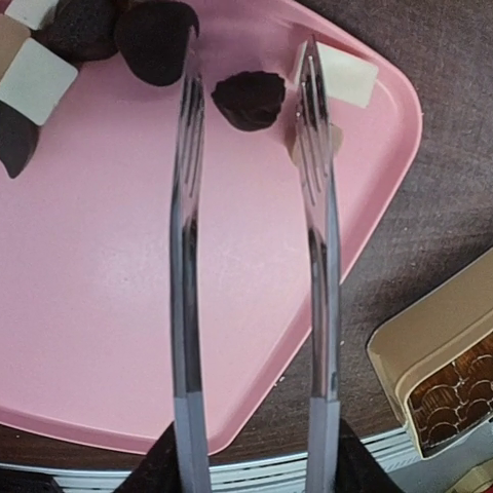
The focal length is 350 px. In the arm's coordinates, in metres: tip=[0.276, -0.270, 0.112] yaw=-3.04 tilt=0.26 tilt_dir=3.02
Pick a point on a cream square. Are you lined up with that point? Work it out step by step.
Cream square: pixel (38, 77)
Spot straight below the gripper: (210, 269)
Gap right in the picture ~ -0.067 m
Gap up in the picture ~ 0.103 m
Picture right, in the arm's axes = (cos(yaw), sin(yaw)) = (cos(-3.04), sin(-3.04)) = (-0.995, -0.101)
Picture up, in the arm's axes = (-sin(yaw), cos(yaw)) = (0.101, -0.995)
Move = gap right * picture right + gap up * picture up = -0.067 * (-0.995, -0.101) + 0.103 * (0.101, -0.995) = (0.077, -0.096) m
Target = tip + move = (0.276, -0.270) + (0.077, -0.096) = (0.353, -0.366) m
Distance to move = sqrt(0.077**2 + (-0.096)**2) = 0.123 m
Lined up (within 0.02 m)? 0.123 >= 0.02, so no
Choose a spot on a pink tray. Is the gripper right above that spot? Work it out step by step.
Pink tray: pixel (50, 259)
Spot straight below the gripper: (210, 269)
Gap right in the picture ~ -0.084 m
Gap up in the picture ~ 0.016 m
Picture right, in the arm's axes = (cos(yaw), sin(yaw)) = (cos(-3.04), sin(-3.04)) = (-0.995, -0.101)
Picture up, in the arm's axes = (-sin(yaw), cos(yaw)) = (0.101, -0.995)
Move = gap right * picture right + gap up * picture up = -0.084 * (-0.995, -0.101) + 0.016 * (0.101, -0.995) = (0.085, -0.007) m
Target = tip + move = (0.276, -0.270) + (0.085, -0.007) = (0.361, -0.277) m
Distance to move = sqrt(0.085**2 + (-0.007)**2) = 0.085 m
Lined up (within 0.02 m)? 0.085 >= 0.02, so no
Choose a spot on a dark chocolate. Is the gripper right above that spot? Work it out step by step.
Dark chocolate: pixel (249, 98)
Spot straight below the gripper: (210, 269)
Gap right in the picture ~ 0.016 m
Gap up in the picture ~ 0.087 m
Picture right, in the arm's axes = (cos(yaw), sin(yaw)) = (cos(-3.04), sin(-3.04)) = (-0.995, -0.101)
Picture up, in the arm's axes = (-sin(yaw), cos(yaw)) = (0.101, -0.995)
Move = gap right * picture right + gap up * picture up = 0.016 * (-0.995, -0.101) + 0.087 * (0.101, -0.995) = (-0.007, -0.088) m
Target = tip + move = (0.276, -0.270) + (-0.007, -0.088) = (0.269, -0.358) m
Distance to move = sqrt((-0.007)**2 + (-0.088)**2) = 0.088 m
Lined up (within 0.02 m)? 0.088 >= 0.02, so no
